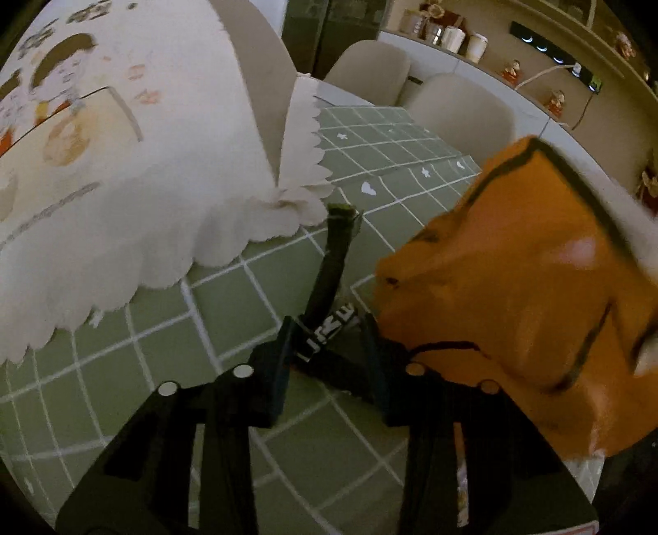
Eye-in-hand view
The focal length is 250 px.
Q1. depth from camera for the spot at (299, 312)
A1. 14.3 cm

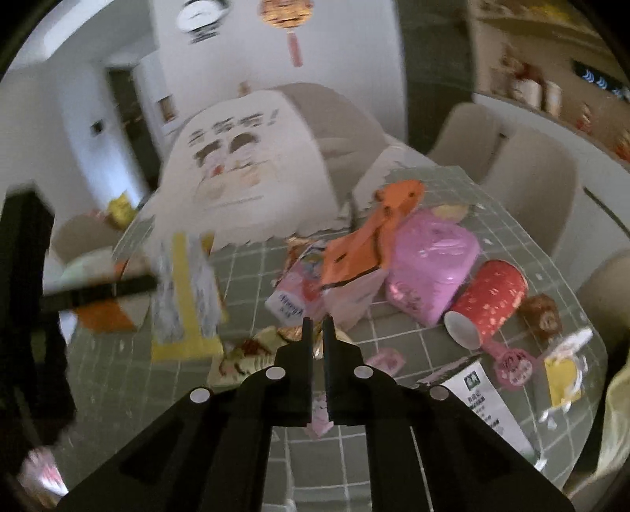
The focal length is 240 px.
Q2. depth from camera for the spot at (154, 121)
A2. 261.7 cm

